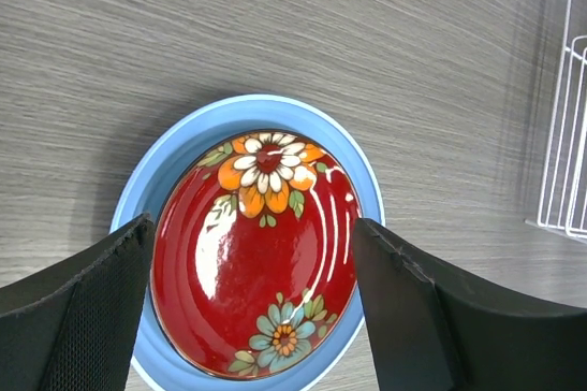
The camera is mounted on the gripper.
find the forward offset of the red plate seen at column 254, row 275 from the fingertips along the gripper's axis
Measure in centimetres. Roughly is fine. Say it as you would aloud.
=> four centimetres
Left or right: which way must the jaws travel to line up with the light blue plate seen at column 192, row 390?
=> left
